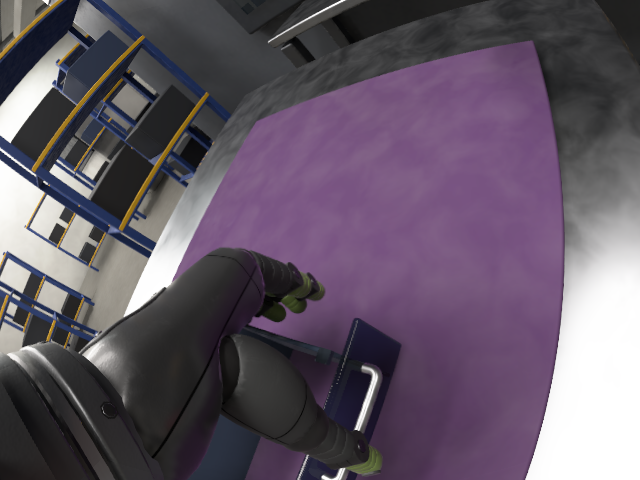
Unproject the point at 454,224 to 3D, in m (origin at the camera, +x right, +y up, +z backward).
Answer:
(0.106, 0.012, -0.240)

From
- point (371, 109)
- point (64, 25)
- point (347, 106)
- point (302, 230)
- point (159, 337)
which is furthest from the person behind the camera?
point (64, 25)

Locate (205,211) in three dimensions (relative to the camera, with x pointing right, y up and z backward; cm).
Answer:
(-20.1, 5.0, -54.0)

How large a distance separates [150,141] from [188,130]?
53.4 centimetres

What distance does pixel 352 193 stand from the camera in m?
0.33

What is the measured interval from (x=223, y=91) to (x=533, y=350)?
6.922 ft

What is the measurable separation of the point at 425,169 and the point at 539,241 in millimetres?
130

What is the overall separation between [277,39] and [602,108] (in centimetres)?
102.5

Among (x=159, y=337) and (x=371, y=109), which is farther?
(x=371, y=109)

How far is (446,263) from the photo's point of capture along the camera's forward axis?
22.8cm

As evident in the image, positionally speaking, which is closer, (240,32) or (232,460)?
(232,460)

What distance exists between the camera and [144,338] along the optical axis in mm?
71

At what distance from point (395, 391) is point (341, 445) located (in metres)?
0.10

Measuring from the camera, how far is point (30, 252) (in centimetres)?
430.7

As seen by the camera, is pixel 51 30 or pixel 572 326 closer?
pixel 572 326

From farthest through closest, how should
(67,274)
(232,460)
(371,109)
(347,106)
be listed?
(67,274) > (347,106) > (371,109) > (232,460)

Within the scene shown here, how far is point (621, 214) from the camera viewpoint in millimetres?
160

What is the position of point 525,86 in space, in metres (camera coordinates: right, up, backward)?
(0.209, 0.156, -0.256)

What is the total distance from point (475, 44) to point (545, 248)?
32.4 centimetres

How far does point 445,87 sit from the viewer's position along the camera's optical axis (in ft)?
1.07

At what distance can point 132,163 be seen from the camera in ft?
4.90

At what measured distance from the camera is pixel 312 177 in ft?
1.28

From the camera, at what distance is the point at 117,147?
3556mm
